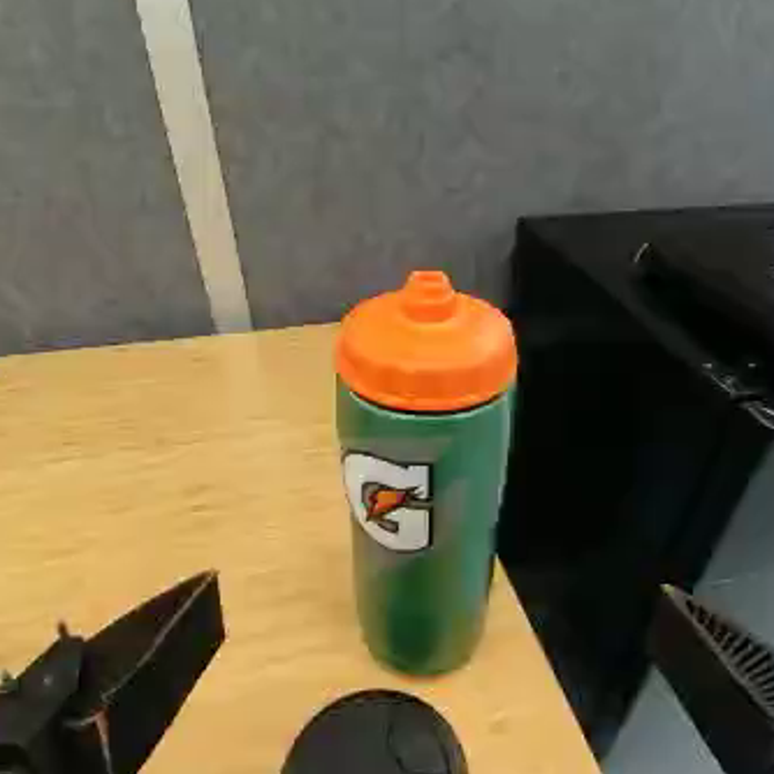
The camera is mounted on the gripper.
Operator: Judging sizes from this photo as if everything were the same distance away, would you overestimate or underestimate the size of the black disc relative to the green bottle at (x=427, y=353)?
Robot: Underestimate
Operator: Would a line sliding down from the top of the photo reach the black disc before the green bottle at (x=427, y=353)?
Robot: No
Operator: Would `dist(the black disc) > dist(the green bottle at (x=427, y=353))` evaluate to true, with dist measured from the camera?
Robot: Yes
